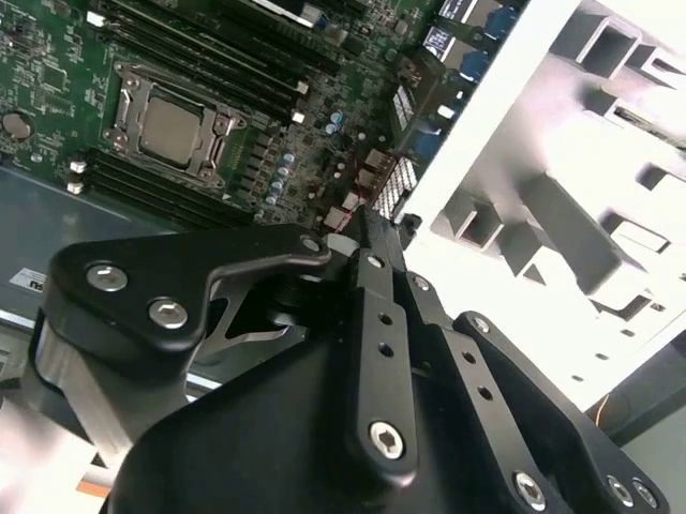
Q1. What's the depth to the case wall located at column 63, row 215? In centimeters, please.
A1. The camera is 34.1 centimeters from the case wall located at column 63, row 215.

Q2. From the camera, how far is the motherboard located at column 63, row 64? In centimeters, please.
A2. Its depth is about 31.2 centimeters.

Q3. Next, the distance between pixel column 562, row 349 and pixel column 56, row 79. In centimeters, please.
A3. approx 54.3 centimeters

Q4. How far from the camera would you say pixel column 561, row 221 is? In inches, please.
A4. Maybe 12.3 inches.

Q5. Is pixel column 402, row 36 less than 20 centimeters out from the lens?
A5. no

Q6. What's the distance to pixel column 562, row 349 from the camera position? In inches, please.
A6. 18.6 inches from the camera.

